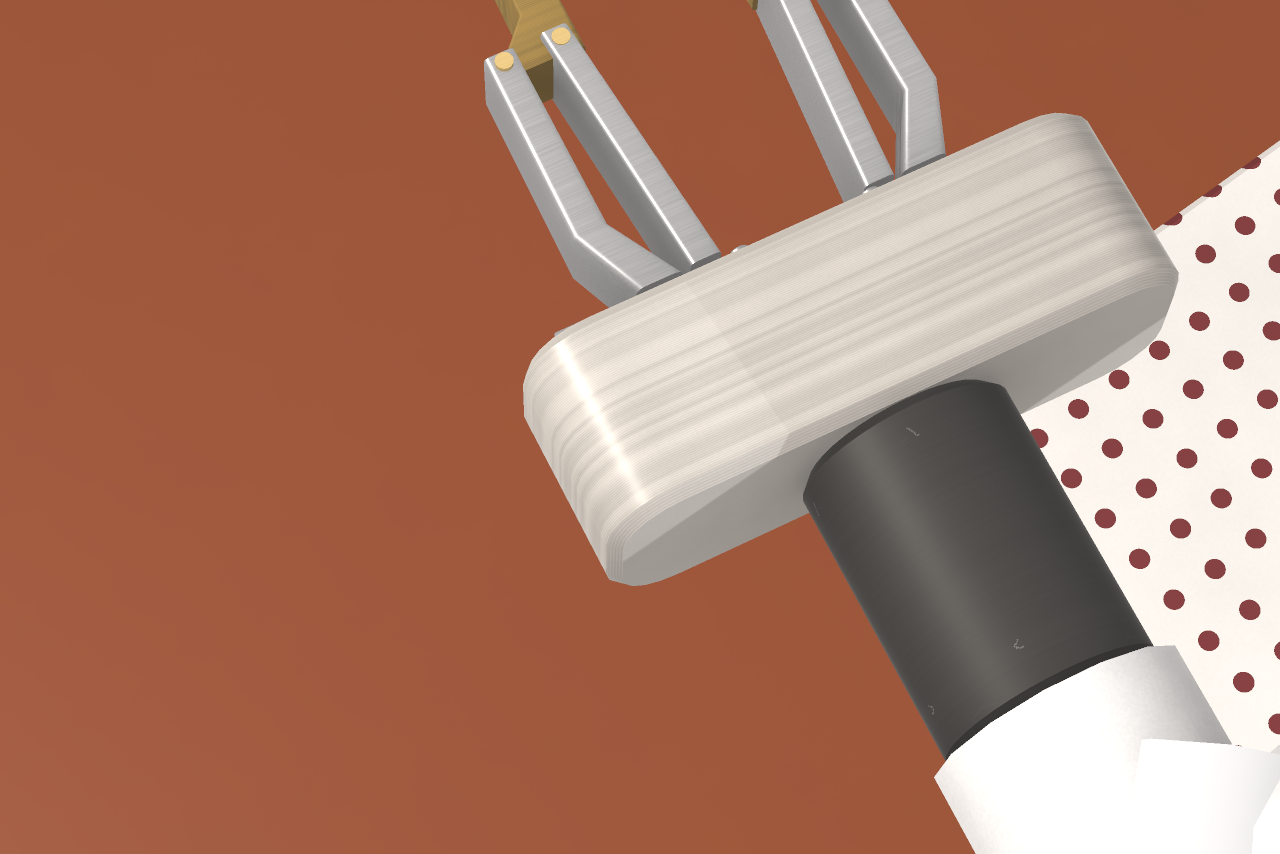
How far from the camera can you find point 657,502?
0.810 meters

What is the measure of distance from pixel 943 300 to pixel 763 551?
44.48 inches

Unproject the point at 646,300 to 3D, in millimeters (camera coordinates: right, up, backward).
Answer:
(1, 29, -826)

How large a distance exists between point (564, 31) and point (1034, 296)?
0.131 meters

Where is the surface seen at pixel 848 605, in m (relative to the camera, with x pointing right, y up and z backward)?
(0.111, -0.095, -1.943)

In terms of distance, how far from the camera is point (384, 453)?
197.1cm

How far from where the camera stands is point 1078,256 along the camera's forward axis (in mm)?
832

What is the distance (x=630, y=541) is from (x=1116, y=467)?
0.656 feet

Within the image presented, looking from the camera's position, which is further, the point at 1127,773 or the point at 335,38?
the point at 335,38

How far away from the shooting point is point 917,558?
81.0cm

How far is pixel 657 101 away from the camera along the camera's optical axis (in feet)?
6.717

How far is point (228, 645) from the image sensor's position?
1.932m

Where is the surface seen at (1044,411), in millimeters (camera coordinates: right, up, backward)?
(109, 4, -977)

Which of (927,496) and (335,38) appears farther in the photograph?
(335,38)

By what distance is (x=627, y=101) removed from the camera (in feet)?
6.717

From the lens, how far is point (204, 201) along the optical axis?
202.3cm

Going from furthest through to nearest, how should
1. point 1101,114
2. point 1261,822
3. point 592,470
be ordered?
1. point 1101,114
2. point 592,470
3. point 1261,822

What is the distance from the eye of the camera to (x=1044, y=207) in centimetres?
83.7

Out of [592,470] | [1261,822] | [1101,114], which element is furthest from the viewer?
[1101,114]

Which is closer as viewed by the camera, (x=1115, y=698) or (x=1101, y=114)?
(x=1115, y=698)

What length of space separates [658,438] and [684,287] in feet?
0.123

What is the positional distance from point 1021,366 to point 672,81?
1226 mm

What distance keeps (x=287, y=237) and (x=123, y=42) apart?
15.4 centimetres
